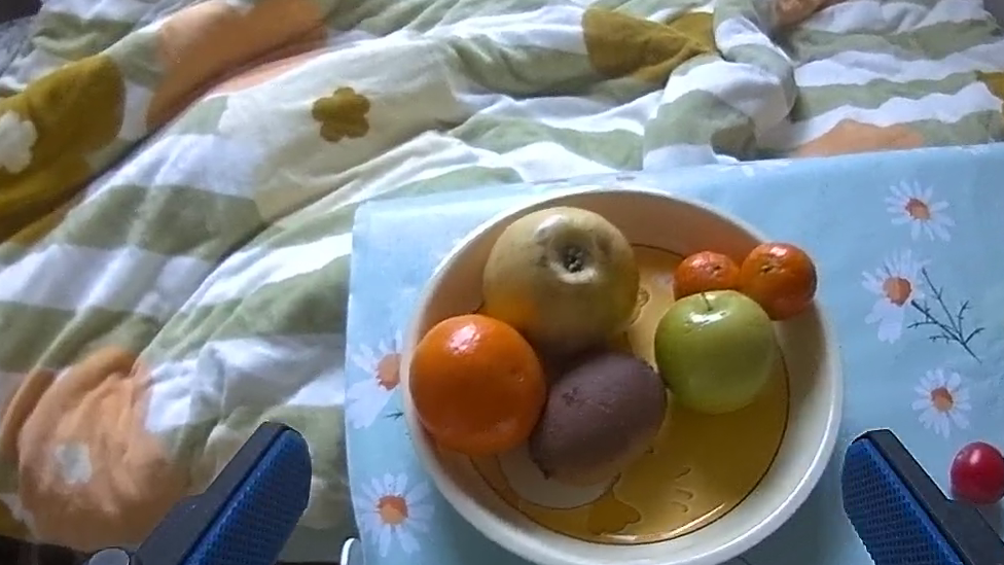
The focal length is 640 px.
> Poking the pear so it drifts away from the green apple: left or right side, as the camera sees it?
Right
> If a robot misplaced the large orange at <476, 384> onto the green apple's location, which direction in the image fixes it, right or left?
Left
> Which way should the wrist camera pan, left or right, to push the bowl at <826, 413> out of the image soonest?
Left
